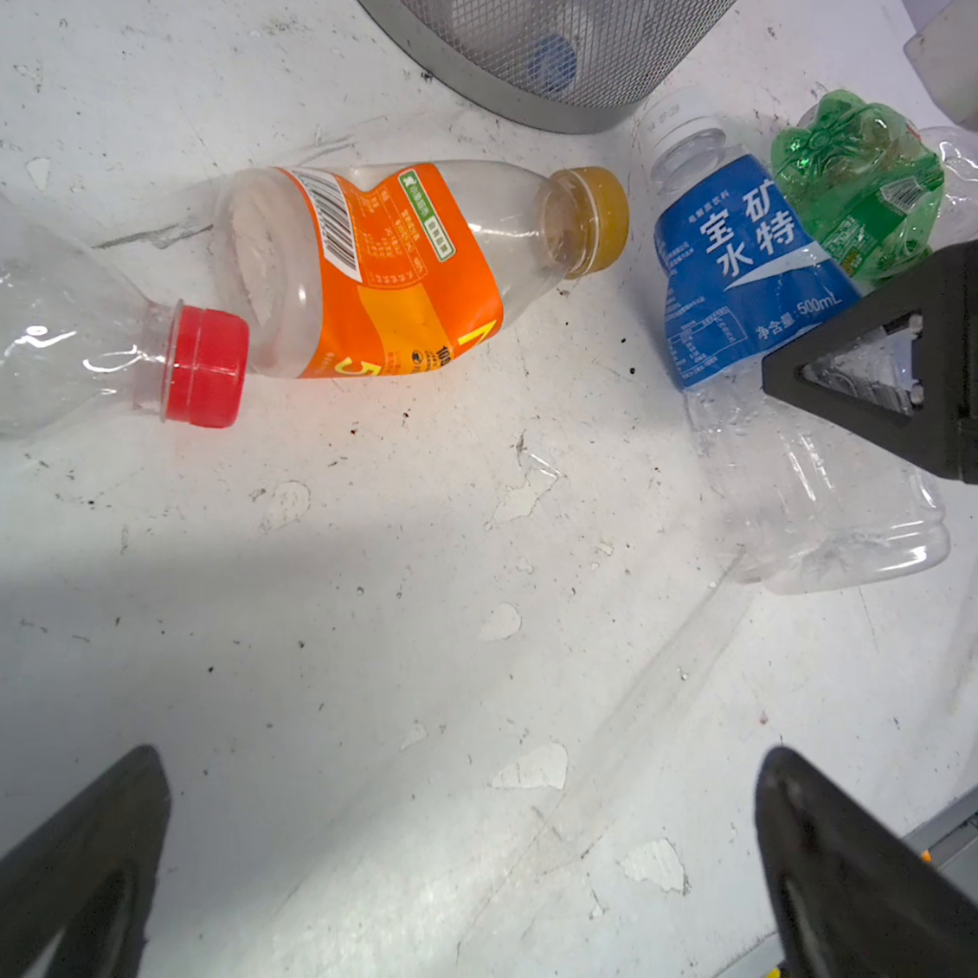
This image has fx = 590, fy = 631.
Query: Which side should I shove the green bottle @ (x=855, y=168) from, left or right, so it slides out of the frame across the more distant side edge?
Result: right
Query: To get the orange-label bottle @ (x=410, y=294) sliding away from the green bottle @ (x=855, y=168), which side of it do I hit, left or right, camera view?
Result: right
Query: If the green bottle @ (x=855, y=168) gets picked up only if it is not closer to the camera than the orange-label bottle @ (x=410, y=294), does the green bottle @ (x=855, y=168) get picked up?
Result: yes
